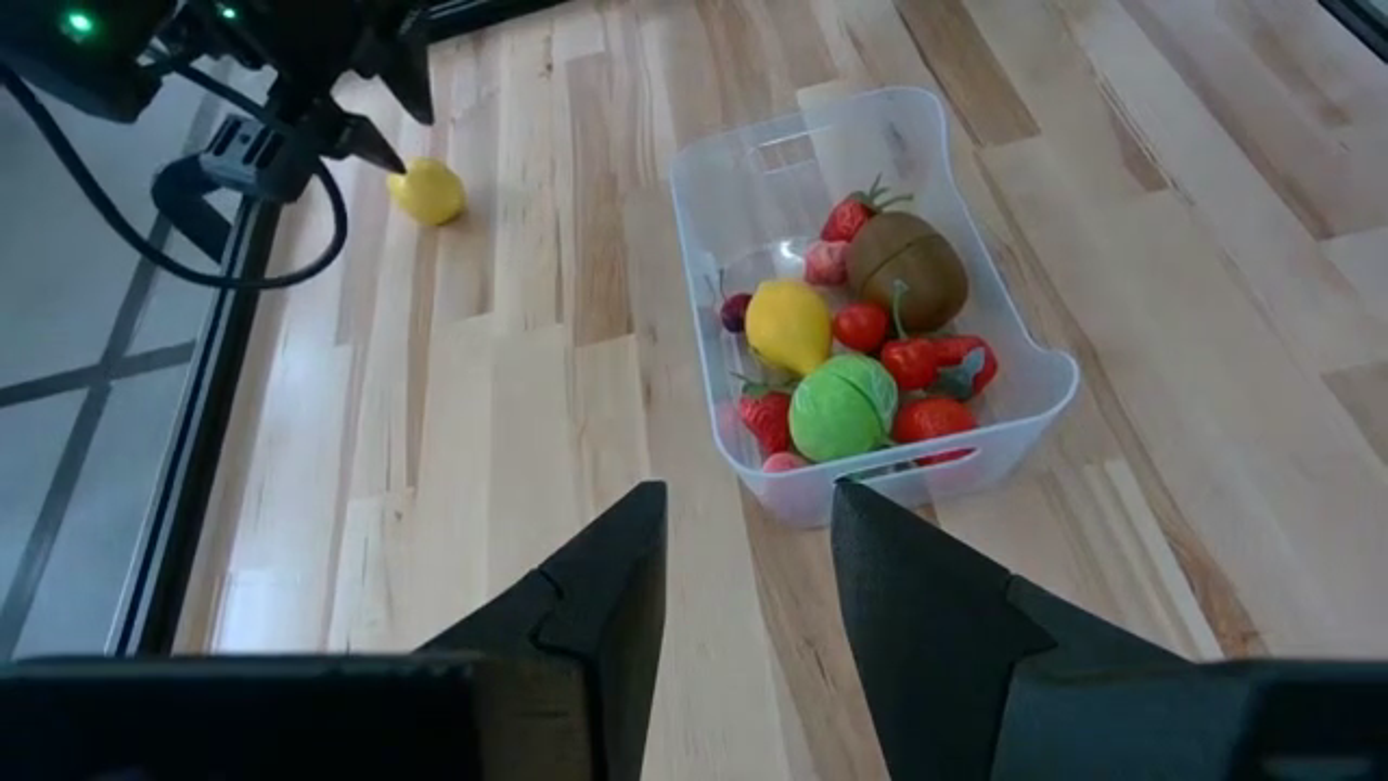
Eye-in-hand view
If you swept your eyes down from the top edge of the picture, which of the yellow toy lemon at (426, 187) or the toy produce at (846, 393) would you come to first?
the yellow toy lemon
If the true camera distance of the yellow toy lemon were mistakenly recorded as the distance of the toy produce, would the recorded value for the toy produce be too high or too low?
too high
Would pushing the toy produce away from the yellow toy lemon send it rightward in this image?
yes
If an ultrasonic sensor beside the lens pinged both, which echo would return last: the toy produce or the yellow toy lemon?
the yellow toy lemon
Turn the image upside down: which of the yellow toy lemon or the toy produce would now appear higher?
the toy produce
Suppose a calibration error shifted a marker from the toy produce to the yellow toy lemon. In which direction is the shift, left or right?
left
